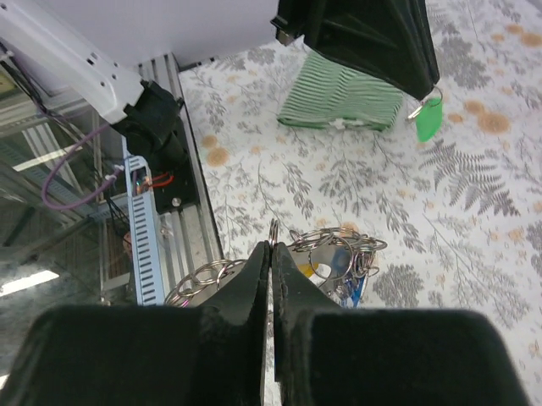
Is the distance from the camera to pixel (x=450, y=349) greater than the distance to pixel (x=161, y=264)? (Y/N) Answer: N
